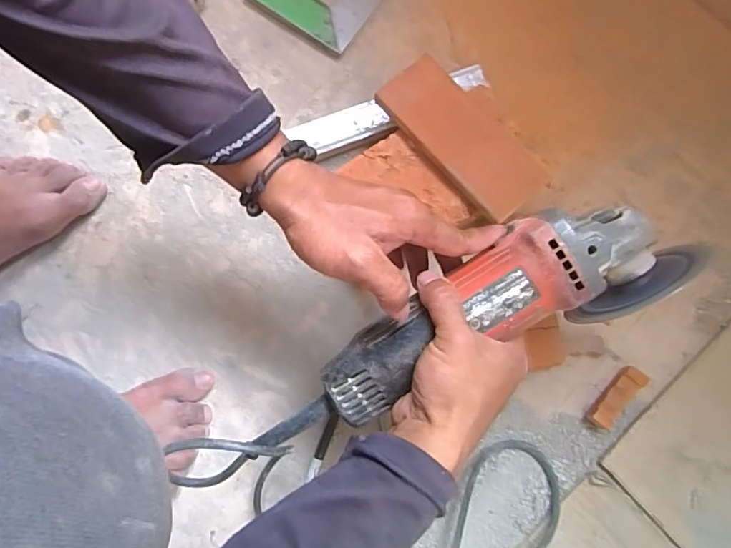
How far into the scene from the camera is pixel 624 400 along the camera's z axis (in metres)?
0.45

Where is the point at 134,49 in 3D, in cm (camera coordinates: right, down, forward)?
(-11.1, -10.8, 24.2)

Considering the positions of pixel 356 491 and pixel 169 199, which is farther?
pixel 169 199

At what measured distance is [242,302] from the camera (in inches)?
19.18

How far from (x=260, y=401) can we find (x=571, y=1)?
51.9 centimetres

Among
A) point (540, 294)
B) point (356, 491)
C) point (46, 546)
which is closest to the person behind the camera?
point (46, 546)

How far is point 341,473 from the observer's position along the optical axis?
0.30 meters

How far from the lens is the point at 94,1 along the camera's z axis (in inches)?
9.09

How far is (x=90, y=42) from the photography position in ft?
0.78

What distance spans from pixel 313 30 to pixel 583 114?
29.2 cm

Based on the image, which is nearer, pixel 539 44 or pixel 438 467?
pixel 438 467

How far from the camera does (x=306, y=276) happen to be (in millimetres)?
494

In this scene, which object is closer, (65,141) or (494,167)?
(494,167)

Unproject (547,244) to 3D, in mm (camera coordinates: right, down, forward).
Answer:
(117, -19, 325)

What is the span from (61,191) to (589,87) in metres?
0.54

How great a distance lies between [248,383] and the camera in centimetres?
47.2

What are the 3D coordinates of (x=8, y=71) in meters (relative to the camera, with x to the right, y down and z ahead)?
(-0.377, -0.214, 0.532)

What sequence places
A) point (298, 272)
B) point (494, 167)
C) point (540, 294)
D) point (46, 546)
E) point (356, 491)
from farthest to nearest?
point (298, 272) → point (494, 167) → point (540, 294) → point (356, 491) → point (46, 546)

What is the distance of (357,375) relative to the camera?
1.093 feet

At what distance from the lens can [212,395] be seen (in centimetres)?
46.8

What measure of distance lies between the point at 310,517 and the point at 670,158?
0.48 m

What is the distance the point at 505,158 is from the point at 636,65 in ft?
0.65

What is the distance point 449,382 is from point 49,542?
220 mm
